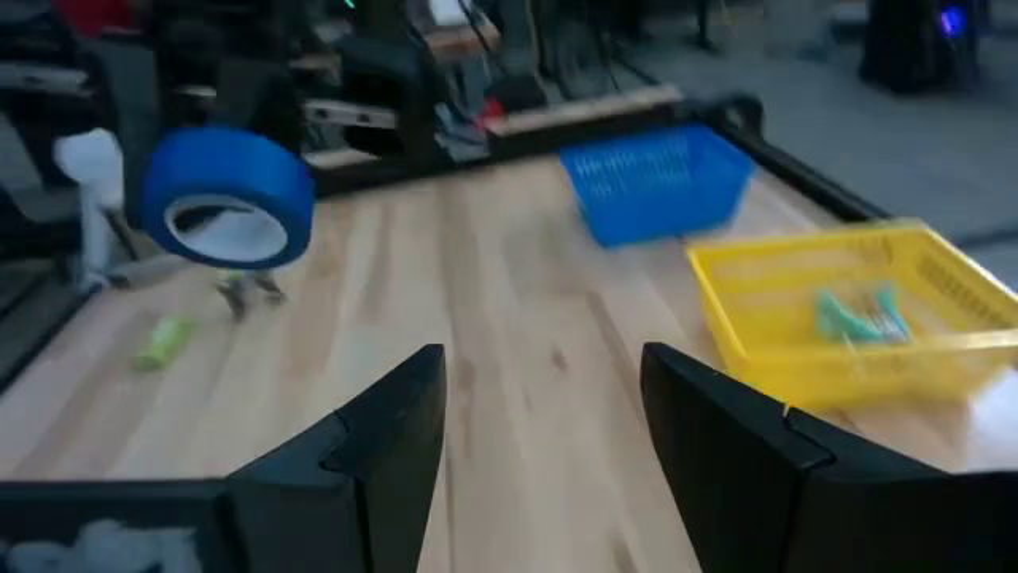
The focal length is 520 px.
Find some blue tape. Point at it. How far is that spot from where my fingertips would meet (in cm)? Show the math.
Where the fingertips would meet: at (555, 372), depth ≈ 10.9 cm
Blue tape: at (228, 201), depth ≈ 18.9 cm
Ahead = object depth − fingertip depth = 18.9 − 10.9 = 8.0 cm
Right of the fingertips ≈ -11.2 cm
Down from the fingertips ≈ -4.9 cm
Distance = √(ahead² + right² + down²) = √(8.0² + (-11.2)² + (-4.9)²) = 14.6 cm
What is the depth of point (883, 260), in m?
0.345
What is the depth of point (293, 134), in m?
0.241
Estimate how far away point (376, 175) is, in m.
0.654
